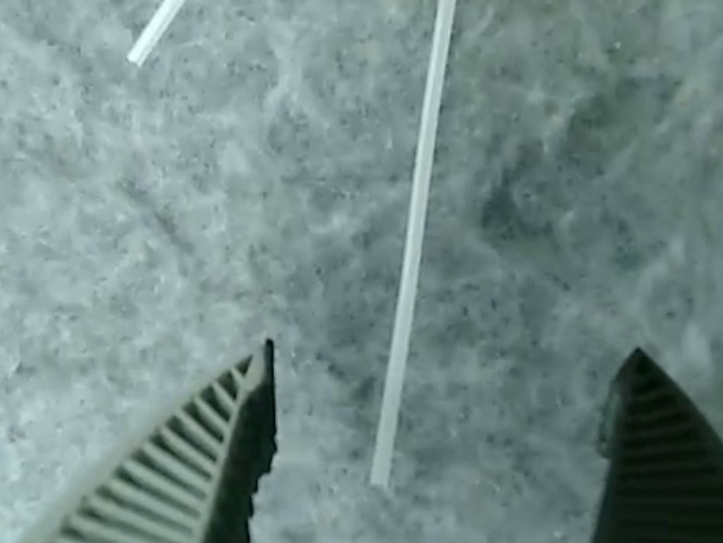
**Question:** Where along the depth axis is the spot at (318, 256), counting from the camera, in m? No need to be exact. Answer in a sentence.
**Answer:** From the lens, the spot at (318, 256) is about 0.14 m away.

**Question:** Estimate the distance between the camera and the spot at (355, 47). (Unit: m) No need to be exact. Answer in a sentence.
**Answer:** The depth of the spot at (355, 47) is 0.13 m.

**Question:** Depth estimate for the spot at (401, 219), please. (Unit: m) No need to be exact. Answer in a sentence.
**Answer:** The estimated depth of the spot at (401, 219) from the camera is 0.13 m.

**Question:** How far away from the viewer does the spot at (549, 87) sit, in m? No need to be exact. Answer in a sentence.
**Answer:** In camera coordinates, the spot at (549, 87) has a depth of 0.13 m.

**Question:** Please tell me the depth of the spot at (68, 115) as seen from the camera. (Unit: m) No need to be exact. Answer in a sentence.
**Answer:** The spot at (68, 115) lies at roughly 0.14 m from the camera.

